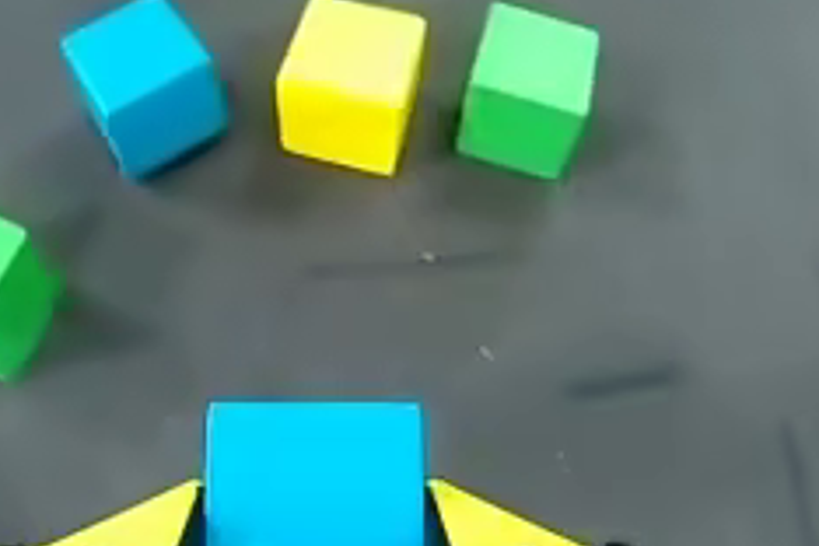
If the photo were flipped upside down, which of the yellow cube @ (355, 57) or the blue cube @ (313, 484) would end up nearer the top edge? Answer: the blue cube
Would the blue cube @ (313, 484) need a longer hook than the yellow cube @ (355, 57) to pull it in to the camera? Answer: no
